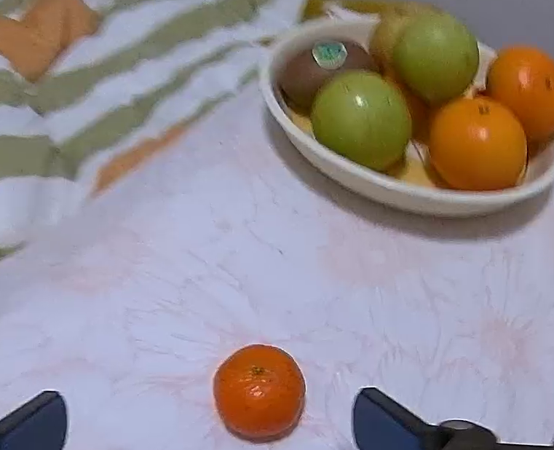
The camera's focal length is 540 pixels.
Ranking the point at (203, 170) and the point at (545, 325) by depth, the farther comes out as the point at (203, 170).
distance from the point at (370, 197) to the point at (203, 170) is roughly 97 millimeters
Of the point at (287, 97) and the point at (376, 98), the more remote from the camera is the point at (287, 97).
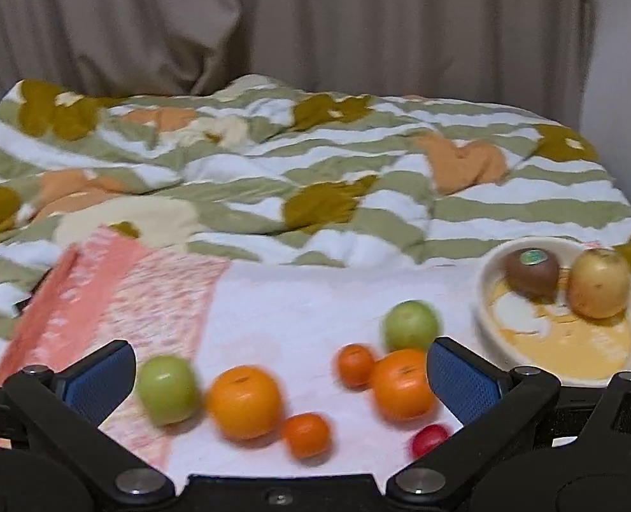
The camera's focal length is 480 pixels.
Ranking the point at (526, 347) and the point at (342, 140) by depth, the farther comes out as the point at (342, 140).
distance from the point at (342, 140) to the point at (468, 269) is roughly 701 millimeters
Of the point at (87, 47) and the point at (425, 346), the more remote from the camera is the point at (87, 47).
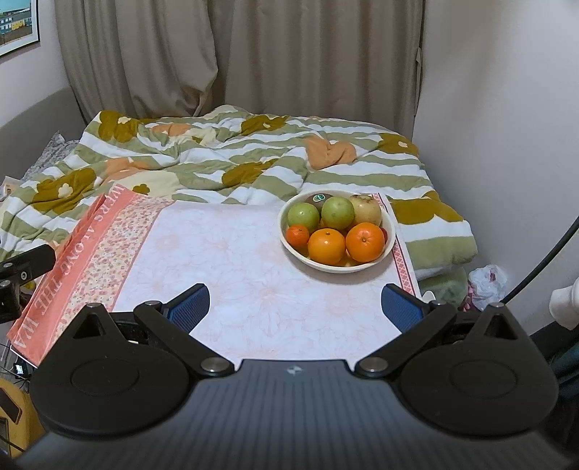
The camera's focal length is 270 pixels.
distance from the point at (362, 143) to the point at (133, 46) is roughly 1355 millimeters
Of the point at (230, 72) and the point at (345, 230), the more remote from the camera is the point at (230, 72).
